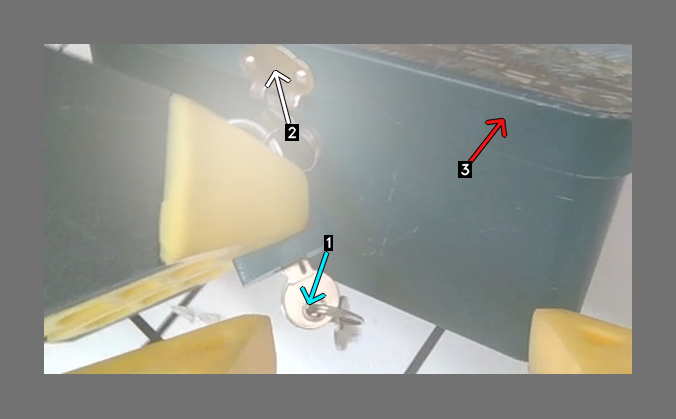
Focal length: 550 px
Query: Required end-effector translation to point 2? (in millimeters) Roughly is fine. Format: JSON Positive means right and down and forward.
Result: {"right_mm": -30, "down_mm": -27, "forward_mm": 59}
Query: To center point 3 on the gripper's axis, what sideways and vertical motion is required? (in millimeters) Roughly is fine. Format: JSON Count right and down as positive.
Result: {"right_mm": 22, "down_mm": -24}
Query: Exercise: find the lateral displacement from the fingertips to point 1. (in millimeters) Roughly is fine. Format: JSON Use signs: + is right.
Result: {"right_mm": -21}
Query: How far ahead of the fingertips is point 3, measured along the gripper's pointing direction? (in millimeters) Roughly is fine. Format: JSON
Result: {"estimate_mm": 39}
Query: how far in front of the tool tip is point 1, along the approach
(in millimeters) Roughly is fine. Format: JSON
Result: {"estimate_mm": 33}
